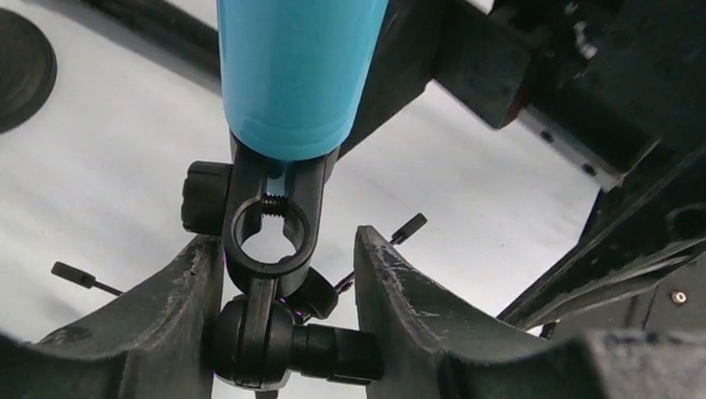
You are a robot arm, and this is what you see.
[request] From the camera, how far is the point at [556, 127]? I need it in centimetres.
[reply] Roughly 20.8 cm
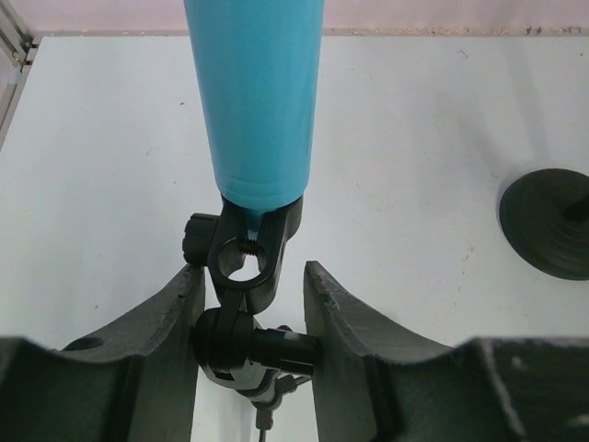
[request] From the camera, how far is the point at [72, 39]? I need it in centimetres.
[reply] Roughly 47.4 cm
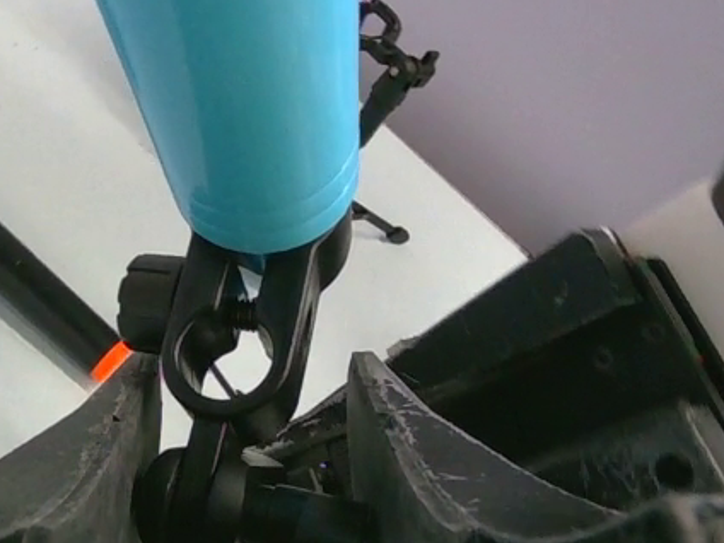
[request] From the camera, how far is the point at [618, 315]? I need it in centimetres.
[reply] Roughly 18.3 cm
